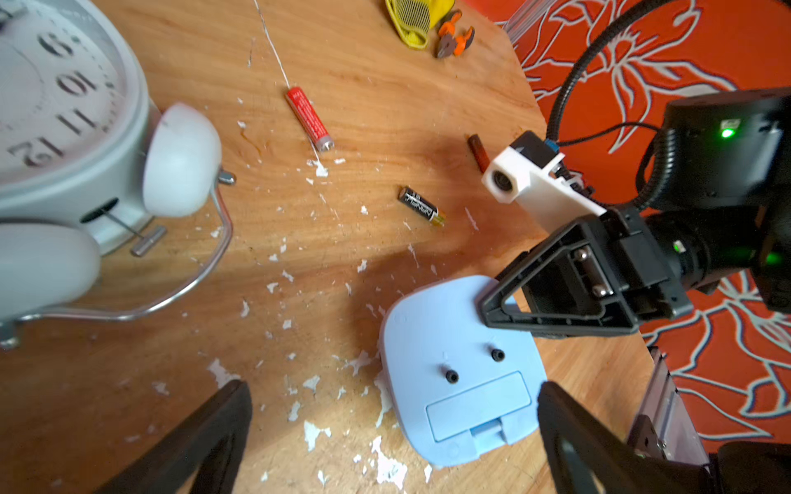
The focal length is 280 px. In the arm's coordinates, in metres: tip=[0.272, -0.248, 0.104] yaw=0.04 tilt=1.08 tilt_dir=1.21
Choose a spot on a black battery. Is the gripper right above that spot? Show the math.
Black battery: at (421, 205)
Where the gripper would land: (310, 394)
Error right in the image ≈ 0.076 m
Error up in the image ≈ 0.141 m
Image right, in the arm's axes = (cos(yaw), sin(yaw)) = (cos(0.04), sin(0.04)) = (0.999, 0.040)
Image up, in the arm's axes = (-sin(yaw), cos(yaw)) = (-0.040, 0.999)
Move = error right · image right + error up · image up = 0.076 · (0.999, 0.040) + 0.141 · (-0.040, 0.999) = (0.070, 0.144) m
Target = tip + move = (0.272, -0.248) + (0.070, 0.144) = (0.342, -0.104) m
Length of the move = √(0.070² + 0.144²) = 0.160 m
Lined up (within 0.02 m)? 0.160 ≥ 0.02, so no
